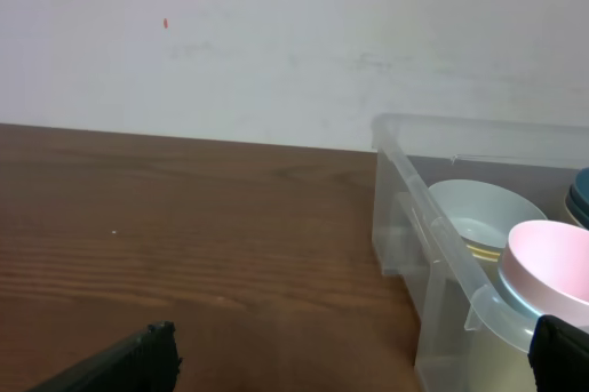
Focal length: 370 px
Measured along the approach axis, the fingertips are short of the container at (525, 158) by 32.0 centimeters.
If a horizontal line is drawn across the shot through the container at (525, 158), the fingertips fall below it.
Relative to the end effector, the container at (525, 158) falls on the right.
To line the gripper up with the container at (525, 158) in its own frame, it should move 19.7 centimeters right and 6.0 centimeters down.
